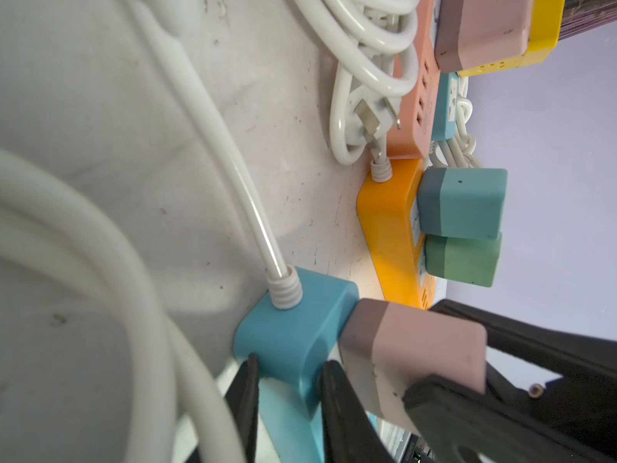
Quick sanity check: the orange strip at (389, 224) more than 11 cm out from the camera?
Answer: yes
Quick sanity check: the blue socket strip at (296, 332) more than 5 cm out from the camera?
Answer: yes
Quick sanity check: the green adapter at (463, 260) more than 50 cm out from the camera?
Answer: no
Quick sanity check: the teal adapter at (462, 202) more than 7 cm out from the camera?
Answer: yes
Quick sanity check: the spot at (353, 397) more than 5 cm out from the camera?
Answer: yes
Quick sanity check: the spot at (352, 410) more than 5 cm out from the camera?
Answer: yes
